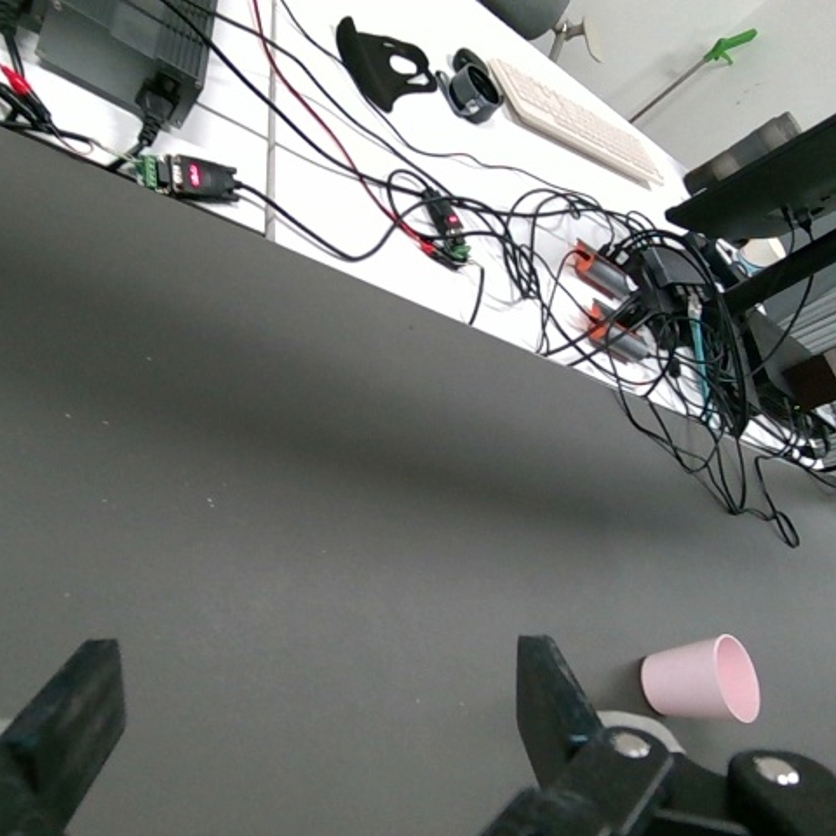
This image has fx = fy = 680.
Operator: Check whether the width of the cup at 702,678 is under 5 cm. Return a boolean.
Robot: false
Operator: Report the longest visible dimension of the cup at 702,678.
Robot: 10.6 cm
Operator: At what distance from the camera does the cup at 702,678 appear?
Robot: 61.6 cm
